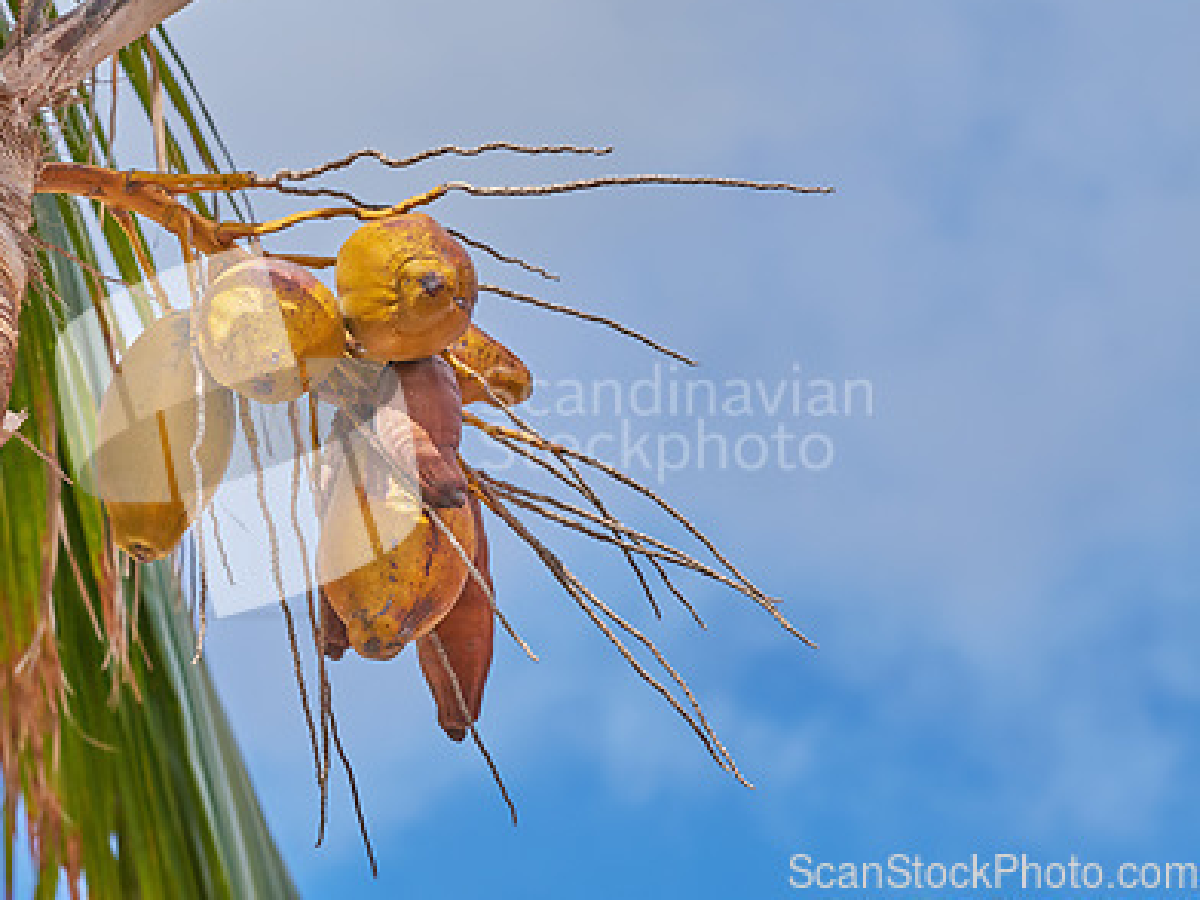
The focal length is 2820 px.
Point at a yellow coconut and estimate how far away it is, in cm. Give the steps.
Pixel: (160, 442)
Edges: (145, 558), (176, 313)
Size in pixels = sqrt((176 - 145)^2 + (558 - 313)^2) = 247 px
Actual size ≈ 22.9 cm
Distance = focal length * actual size / size in pixels = 2820 * 22.9 / 247 = 261.4 cm
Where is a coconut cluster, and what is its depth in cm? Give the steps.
Pixel: (365, 454)
Edges: (225, 270), (488, 662)
Size in pixels = sqrt((488 - 225)^2 + (662 - 270)^2) = 472 px
Actual size ≈ 43.2 cm
Distance = focal length * actual size / size in pixels = 2820 * 43.2 / 472 = 258.1 cm
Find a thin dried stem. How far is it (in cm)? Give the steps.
Pixel: (610, 182)
Edges: (402, 203), (831, 188)
Size in pixels = sqrt((831 - 402)^2 + (203 - 188)^2) = 429 px
Actual size ≈ 39.9 cm
Distance = focal length * actual size / size in pixels = 2820 * 39.9 / 429 = 262.3 cm
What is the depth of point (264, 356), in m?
2.561
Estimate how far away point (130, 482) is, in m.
2.643
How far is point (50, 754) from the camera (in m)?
3.514
